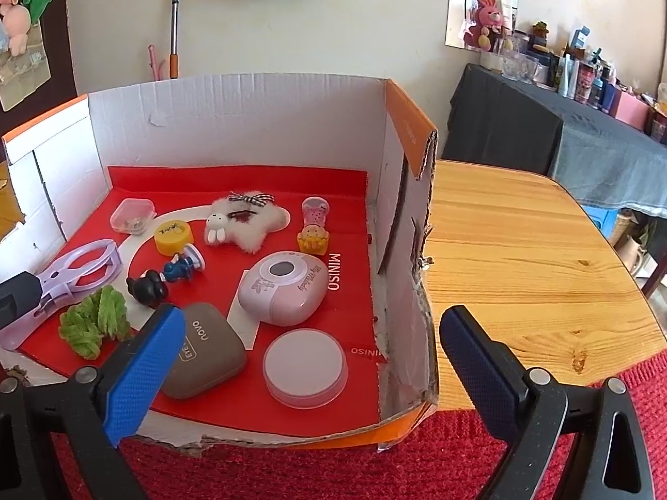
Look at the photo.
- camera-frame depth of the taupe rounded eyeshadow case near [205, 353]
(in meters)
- About 0.13m.
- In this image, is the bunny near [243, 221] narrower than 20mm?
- No
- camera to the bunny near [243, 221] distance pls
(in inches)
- Depth: 9in.
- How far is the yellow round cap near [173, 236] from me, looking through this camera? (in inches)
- 9in.
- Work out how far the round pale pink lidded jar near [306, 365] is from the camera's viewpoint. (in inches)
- The round pale pink lidded jar near [306, 365] sits about 5in away.
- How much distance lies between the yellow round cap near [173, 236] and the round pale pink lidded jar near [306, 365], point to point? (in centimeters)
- Looks like 14cm.
